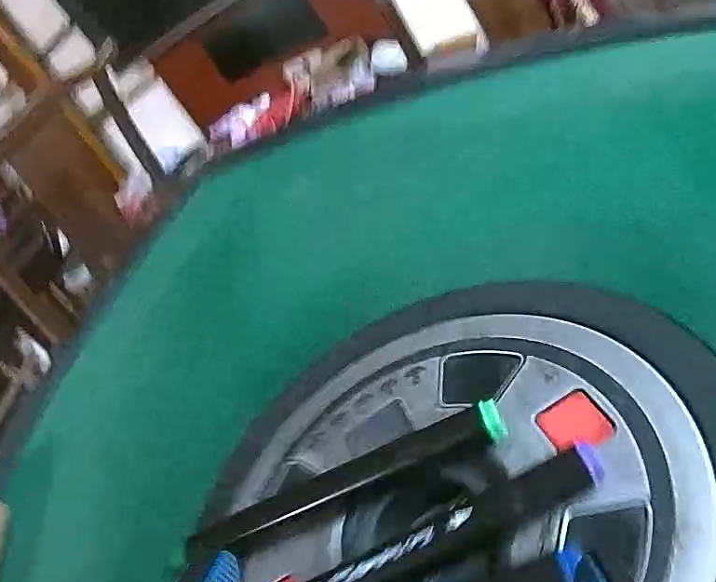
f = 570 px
Operator: Which would the camera see as farther away: point column 168, row 110 or point column 531, row 44?
A: point column 168, row 110
B: point column 531, row 44
Robot: A: point column 168, row 110
Operator: Nearer to camera: point column 191, row 388, or point column 438, row 471?
A: point column 191, row 388
B: point column 438, row 471
Robot: B: point column 438, row 471
Operator: Find the difference in distance from the camera, point column 330, row 404 versus point column 491, row 463.
A: 137 mm
B: 67 mm
Robot: B: 67 mm
Operator: What distance is point column 168, row 557 from the camera at?
A: 230 mm
B: 160 mm
Robot: A: 230 mm
Operator: Please give distance of point column 191, row 388 from point column 330, row 404.
A: 54 mm
B: 115 mm
Robot: B: 115 mm
Operator: how far is point column 531, row 44 from point column 438, row 471 in real life
A: 411 mm
B: 797 mm
Robot: A: 411 mm
